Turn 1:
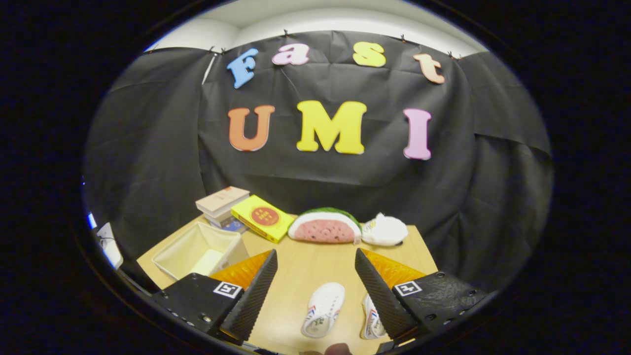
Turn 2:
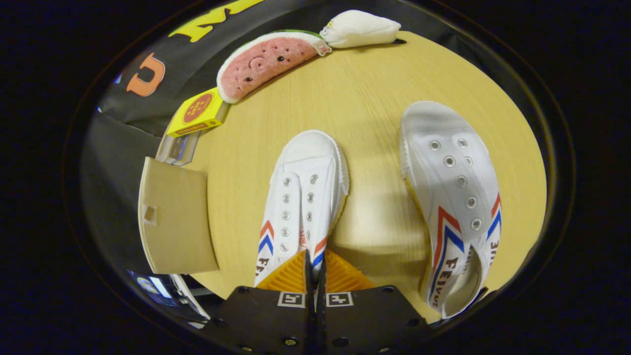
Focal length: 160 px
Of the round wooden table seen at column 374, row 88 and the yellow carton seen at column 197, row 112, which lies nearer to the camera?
round wooden table
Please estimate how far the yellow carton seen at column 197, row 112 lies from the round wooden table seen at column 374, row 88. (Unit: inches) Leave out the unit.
20
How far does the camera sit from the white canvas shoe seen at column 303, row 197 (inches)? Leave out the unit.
6
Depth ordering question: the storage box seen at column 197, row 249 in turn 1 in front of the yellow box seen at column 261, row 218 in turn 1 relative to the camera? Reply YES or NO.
YES
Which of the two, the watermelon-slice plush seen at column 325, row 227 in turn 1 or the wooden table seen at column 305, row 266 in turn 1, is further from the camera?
watermelon-slice plush
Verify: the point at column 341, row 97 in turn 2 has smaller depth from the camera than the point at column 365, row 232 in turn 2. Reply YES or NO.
NO
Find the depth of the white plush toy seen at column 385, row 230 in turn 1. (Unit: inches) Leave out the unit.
21
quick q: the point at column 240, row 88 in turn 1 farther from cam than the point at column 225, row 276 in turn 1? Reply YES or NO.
YES
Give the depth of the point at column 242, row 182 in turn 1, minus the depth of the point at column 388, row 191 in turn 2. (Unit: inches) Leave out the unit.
32
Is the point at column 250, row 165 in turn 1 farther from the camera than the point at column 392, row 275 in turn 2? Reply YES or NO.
YES
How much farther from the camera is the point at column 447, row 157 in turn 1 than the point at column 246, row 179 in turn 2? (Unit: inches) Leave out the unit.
18
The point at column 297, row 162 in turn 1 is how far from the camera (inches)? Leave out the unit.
35
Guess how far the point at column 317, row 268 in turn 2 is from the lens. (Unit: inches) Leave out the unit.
4
